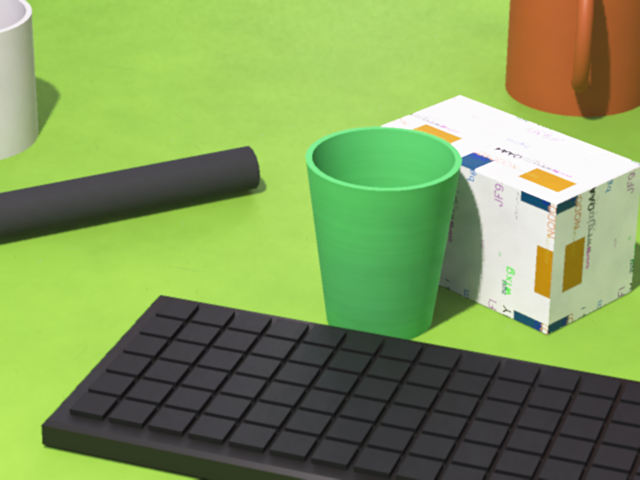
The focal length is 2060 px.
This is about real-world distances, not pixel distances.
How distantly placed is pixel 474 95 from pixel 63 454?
470mm

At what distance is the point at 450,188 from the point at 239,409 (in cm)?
15.2

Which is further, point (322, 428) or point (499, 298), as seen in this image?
point (499, 298)

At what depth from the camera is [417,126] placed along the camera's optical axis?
106.1 cm

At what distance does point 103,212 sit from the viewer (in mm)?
1111

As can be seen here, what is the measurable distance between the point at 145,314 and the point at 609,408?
23.2cm

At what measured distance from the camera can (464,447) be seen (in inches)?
34.99

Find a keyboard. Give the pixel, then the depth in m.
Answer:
(338, 405), 0.919 m

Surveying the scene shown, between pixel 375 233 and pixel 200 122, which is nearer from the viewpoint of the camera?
pixel 375 233

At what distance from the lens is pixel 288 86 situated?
1.299 metres

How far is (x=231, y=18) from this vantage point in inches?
55.42

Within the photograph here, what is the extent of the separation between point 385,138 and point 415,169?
2.1 cm

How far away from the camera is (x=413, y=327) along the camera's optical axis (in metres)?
1.005

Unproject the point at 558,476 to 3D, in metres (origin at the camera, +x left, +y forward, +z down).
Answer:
(-0.101, 0.869, 0.100)

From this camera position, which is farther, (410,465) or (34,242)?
(34,242)

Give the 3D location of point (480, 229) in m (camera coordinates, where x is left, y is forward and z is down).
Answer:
(-0.080, 1.024, -0.005)

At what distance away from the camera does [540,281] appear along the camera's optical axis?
1005 millimetres

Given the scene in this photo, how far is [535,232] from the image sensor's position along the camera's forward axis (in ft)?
3.271
